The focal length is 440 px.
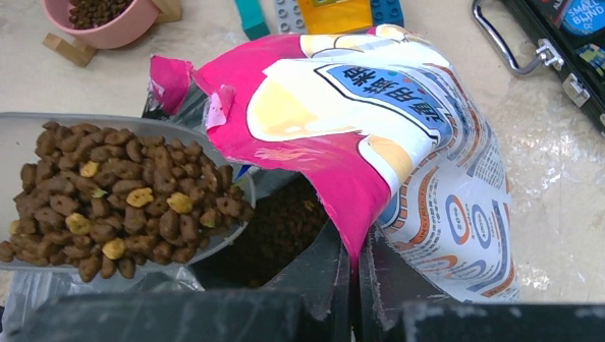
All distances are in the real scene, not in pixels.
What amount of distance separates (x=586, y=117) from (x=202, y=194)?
397 millimetres

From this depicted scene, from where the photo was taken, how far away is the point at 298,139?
0.468 feet

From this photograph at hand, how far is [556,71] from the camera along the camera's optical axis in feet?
1.367

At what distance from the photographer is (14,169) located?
0.200m

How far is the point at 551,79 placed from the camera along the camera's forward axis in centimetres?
41.8

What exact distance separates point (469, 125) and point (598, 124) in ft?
0.931

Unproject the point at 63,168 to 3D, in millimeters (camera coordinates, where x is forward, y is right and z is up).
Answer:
(181, -91, 1)

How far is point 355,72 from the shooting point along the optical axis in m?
0.173

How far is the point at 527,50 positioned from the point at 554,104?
65 mm

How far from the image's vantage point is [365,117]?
0.148m

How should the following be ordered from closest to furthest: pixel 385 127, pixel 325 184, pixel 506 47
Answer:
pixel 325 184, pixel 385 127, pixel 506 47

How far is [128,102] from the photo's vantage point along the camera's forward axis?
529mm

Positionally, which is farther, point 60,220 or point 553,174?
point 553,174

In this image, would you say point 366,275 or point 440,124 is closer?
point 366,275

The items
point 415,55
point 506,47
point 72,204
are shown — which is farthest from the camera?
point 506,47

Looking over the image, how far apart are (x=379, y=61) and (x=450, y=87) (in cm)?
3.7

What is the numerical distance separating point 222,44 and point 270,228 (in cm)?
26.8

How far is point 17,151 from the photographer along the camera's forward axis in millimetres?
198

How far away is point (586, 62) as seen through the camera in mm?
373

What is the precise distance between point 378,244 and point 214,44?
0.458 meters

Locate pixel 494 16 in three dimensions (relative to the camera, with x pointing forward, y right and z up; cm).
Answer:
(44.8, 20.6, 16.5)

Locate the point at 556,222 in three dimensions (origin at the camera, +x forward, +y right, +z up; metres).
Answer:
(0.387, 0.238, -0.048)

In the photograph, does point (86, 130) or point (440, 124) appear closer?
point (440, 124)
